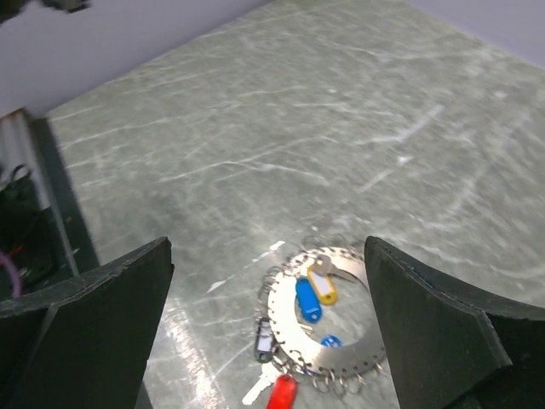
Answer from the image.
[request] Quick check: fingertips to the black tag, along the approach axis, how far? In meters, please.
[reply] 0.035 metres
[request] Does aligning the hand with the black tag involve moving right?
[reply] no
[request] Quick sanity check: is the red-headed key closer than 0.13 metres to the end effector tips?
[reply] no
